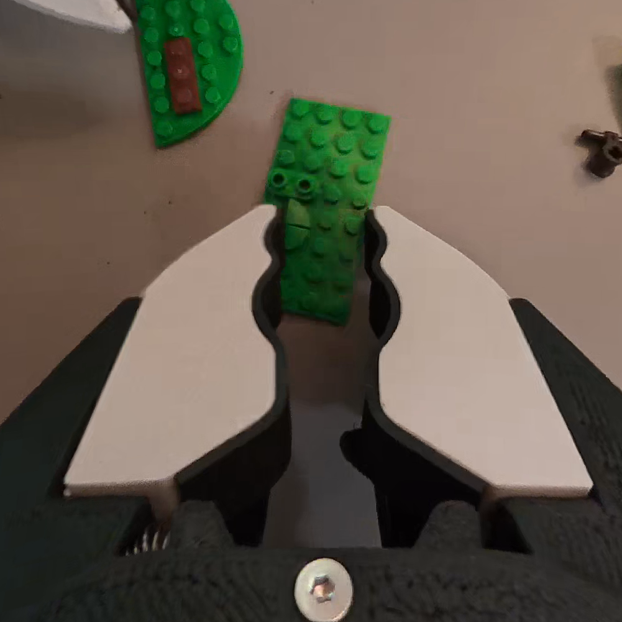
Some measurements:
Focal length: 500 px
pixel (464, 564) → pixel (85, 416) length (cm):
5.4
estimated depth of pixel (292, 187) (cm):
14.7
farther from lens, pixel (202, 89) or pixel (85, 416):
pixel (202, 89)
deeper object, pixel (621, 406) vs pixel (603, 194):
pixel (603, 194)
